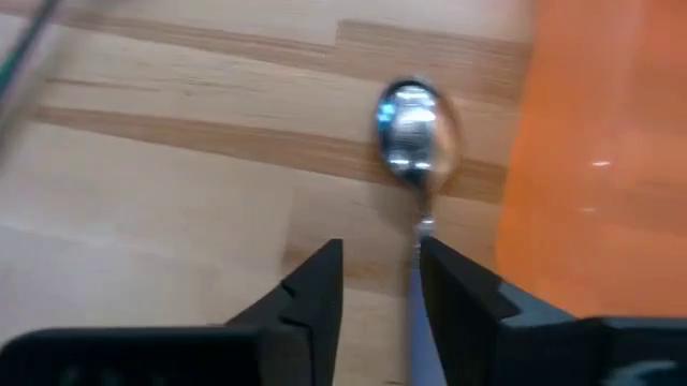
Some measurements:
Query: How far forward is the silver purple-handled spoon at (x=414, y=135), measured from the fingertips along where the gripper points?
Result: 1.7 in.
Query: distance from fingertips to the orange translucent bin at (x=607, y=161)?
Result: 4.5 in.
Query: From the wrist cam's point of view, where is the silver purple-handled spoon at (x=414, y=135) relative to the gripper's aim, horizontally and vertically?
Result: Right by 0.6 in / up by 1.1 in.
